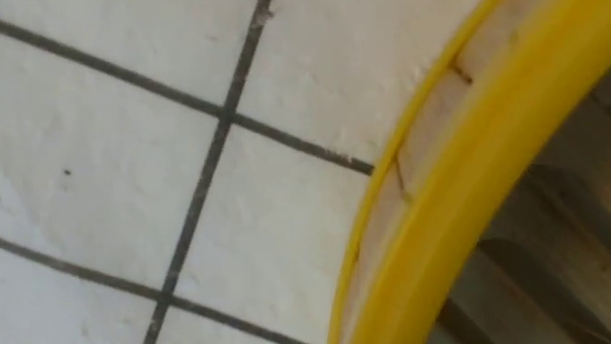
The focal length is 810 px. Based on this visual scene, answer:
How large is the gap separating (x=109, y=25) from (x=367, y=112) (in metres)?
0.051

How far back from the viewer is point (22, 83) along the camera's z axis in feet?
0.528

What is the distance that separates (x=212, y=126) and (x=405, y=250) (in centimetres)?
7.2

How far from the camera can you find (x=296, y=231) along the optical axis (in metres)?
0.162

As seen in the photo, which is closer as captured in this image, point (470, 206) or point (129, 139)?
point (470, 206)

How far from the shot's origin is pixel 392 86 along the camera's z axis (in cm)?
15.5

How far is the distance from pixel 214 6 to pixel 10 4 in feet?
0.126

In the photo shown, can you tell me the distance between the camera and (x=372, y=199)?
0.511ft

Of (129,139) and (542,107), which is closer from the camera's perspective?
(542,107)

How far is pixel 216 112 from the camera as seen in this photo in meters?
0.159

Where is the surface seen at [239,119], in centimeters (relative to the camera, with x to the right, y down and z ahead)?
(-1.3, -1.0, 15.9)

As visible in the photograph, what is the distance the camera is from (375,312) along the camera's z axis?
0.321 feet

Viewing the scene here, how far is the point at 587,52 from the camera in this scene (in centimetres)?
8.9

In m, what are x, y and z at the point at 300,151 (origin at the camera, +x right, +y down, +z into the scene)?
(-0.001, -0.004, 0.159)

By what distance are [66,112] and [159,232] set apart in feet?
0.096

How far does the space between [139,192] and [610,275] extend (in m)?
0.090

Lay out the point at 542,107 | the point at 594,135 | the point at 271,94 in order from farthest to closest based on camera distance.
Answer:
the point at 271,94 > the point at 594,135 > the point at 542,107

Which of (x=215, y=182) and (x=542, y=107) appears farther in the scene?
(x=215, y=182)

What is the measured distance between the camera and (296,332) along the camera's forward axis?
0.548 feet

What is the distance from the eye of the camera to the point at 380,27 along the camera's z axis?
0.153 m

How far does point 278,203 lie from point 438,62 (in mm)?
41

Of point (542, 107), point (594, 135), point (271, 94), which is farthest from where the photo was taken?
point (271, 94)

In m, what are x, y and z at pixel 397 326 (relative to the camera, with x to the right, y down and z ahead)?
(0.011, 0.018, 0.096)
